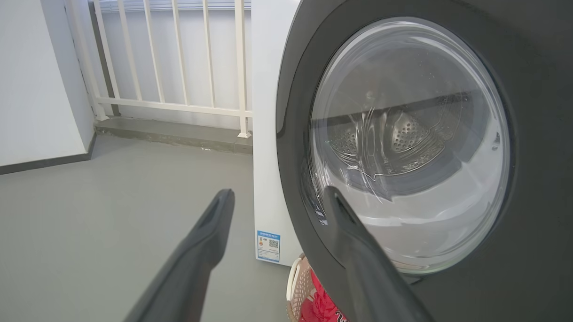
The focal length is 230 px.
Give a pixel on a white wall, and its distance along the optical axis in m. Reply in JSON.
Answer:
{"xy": [27, 74], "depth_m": 0.929}

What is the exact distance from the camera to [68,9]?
3.914ft

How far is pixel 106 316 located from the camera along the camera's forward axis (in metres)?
0.533

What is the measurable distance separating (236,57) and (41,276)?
116.6cm

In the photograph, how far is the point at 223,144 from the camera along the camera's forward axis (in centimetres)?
135.7

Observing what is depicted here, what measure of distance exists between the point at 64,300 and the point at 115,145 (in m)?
1.068

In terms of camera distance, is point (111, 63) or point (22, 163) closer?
point (22, 163)

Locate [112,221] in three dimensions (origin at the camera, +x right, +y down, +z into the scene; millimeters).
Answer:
(-621, 217, 815)

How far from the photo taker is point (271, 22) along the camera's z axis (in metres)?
0.387

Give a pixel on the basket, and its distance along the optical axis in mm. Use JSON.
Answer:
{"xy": [297, 290], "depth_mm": 517}

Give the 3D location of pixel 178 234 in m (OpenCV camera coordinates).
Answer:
(-0.361, 0.247, 0.776)

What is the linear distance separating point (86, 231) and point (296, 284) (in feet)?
2.448

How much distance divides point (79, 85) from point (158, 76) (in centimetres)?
42.7

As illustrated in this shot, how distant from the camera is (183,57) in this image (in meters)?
1.313

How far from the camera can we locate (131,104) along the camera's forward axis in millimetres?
1509

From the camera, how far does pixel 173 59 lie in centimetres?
133.1

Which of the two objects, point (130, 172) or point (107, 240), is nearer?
point (107, 240)

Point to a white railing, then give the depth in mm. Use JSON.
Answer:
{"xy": [178, 60], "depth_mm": 1330}

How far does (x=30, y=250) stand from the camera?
2.219 feet
